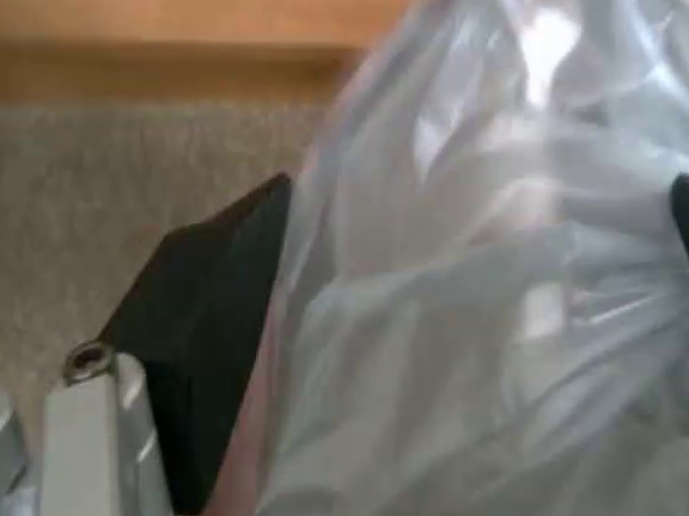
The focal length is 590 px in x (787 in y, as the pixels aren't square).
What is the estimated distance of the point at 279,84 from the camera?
1.388ft

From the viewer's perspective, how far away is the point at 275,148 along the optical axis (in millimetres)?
436

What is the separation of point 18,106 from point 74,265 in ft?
0.32

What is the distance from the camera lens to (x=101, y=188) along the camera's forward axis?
422 mm

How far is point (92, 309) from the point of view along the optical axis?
40.1 centimetres

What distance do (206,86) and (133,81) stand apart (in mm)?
47

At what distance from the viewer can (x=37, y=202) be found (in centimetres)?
41.7

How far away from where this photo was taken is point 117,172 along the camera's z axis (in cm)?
42.5

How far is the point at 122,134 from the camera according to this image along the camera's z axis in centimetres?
43.1

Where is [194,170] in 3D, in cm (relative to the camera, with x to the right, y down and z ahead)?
(-10.3, -4.7, 42.8)

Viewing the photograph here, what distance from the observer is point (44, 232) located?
0.41 meters

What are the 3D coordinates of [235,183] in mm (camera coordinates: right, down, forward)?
(-75, -40, 427)

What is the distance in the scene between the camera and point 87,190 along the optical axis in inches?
16.58

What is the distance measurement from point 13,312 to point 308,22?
9.01 inches

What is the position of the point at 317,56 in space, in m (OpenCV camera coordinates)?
(-0.017, -0.102, 0.394)
